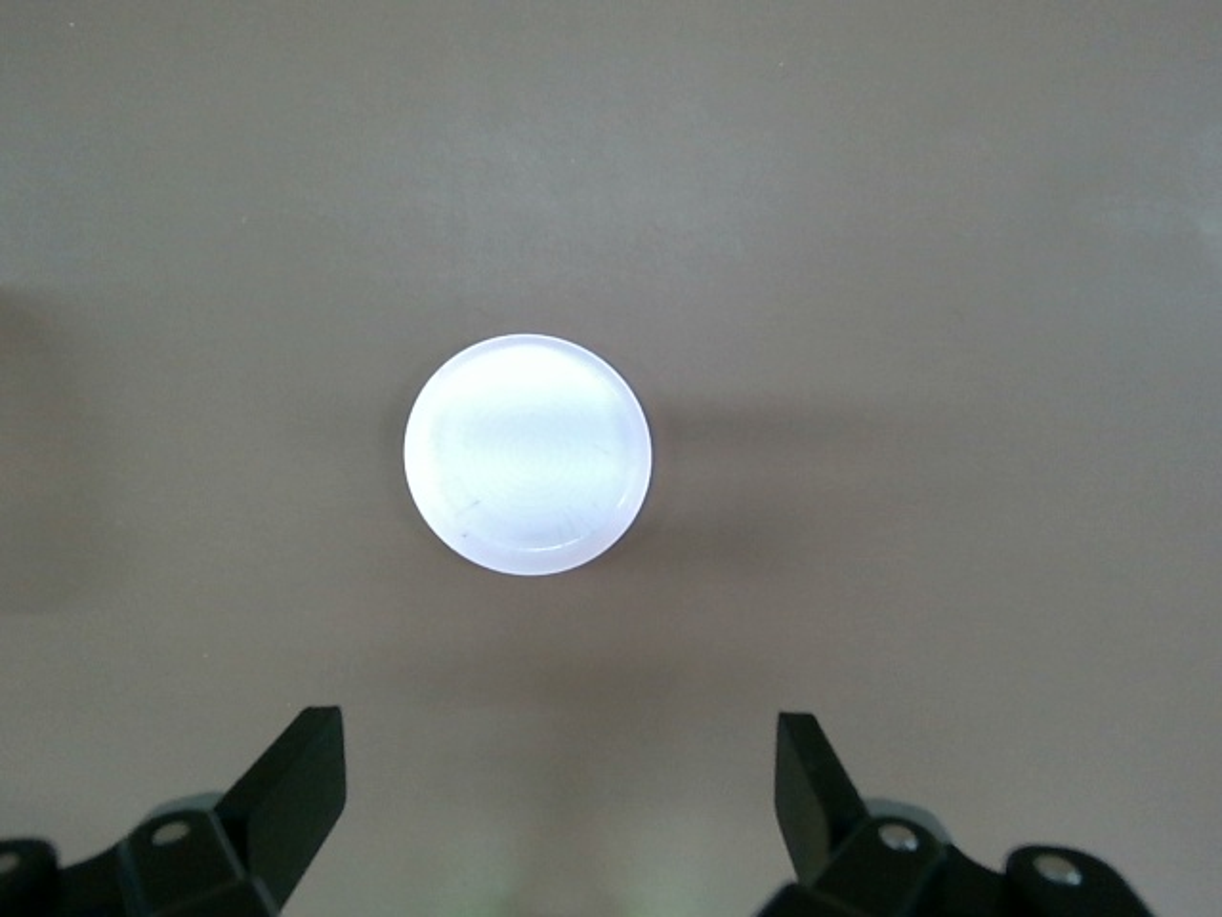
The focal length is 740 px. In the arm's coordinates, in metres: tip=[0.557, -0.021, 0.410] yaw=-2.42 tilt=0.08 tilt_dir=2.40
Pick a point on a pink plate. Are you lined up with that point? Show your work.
Pink plate: at (529, 451)
Where the gripper would land: (591, 434)
Offset right in the image ≈ -0.047 m
Offset up in the image ≈ -0.013 m
Image right, in the arm's axes = (cos(yaw), sin(yaw)) = (cos(-2.42), sin(-2.42)) = (-0.751, -0.661)
Image up, in the arm's axes = (-sin(yaw), cos(yaw)) = (0.661, -0.751)
Move = offset right * image right + offset up * image up = -0.047 * (-0.751, -0.661) + (-0.013) * (0.661, -0.751) = (0.027, 0.041) m
Target = tip + move = (0.557, -0.021) + (0.027, 0.041) = (0.584, 0.020) m
Length of the move = sqrt(0.027^2 + 0.041^2) = 0.049 m
Lined up (within 0.02 m)? 0.049 >= 0.02, so no
